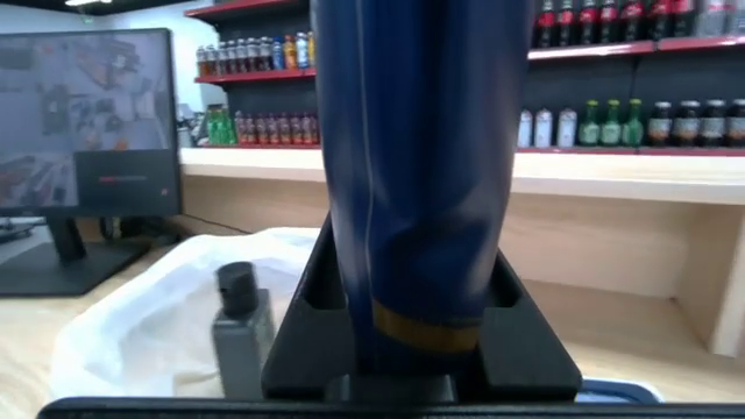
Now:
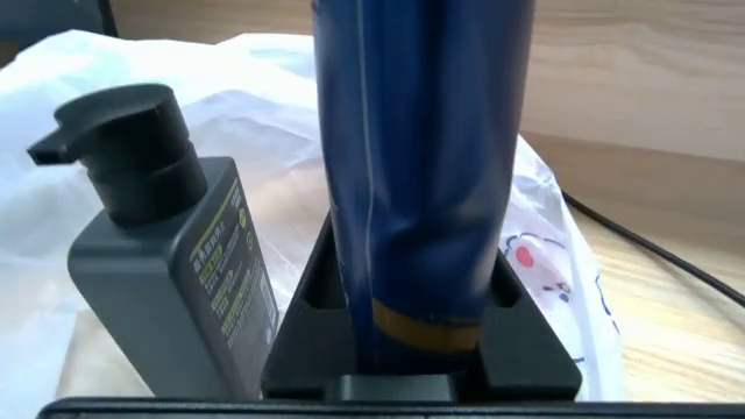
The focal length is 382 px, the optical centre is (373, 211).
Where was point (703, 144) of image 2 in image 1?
[540, 273]
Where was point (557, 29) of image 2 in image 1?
hidden
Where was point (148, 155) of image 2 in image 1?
[244, 288]
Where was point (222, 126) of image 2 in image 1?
[259, 272]
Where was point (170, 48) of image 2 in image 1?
[239, 238]
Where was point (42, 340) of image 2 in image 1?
[161, 384]
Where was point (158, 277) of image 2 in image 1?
[244, 334]
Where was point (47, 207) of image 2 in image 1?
[174, 314]
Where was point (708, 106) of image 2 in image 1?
[536, 250]
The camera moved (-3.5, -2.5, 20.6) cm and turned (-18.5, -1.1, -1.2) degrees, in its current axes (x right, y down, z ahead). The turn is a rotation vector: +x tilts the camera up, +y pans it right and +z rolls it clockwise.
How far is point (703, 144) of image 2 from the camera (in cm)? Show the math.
Same point in image 1: (540, 273)
Lens distortion: small
Without the rotation = (540, 273) rotated by (18.5, 1.1, 1.2) degrees = (549, 152)
Parallax in x = 549 − 703 = -154 px
Pixels from centre = 549 − 373 = 176 px
Depth = (focal length × move right − pixels from centre × move ahead) / parallax = (382 × (-3.5) − 176 × 20.6) / (-154) = (-1337 − 3625.6) / (-154) = -4962.6 / (-154) = 32.2 cm
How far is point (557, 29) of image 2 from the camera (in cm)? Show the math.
Same point in image 1: hidden, so can't triangulate
Depth by eye ≈ 31.7 cm
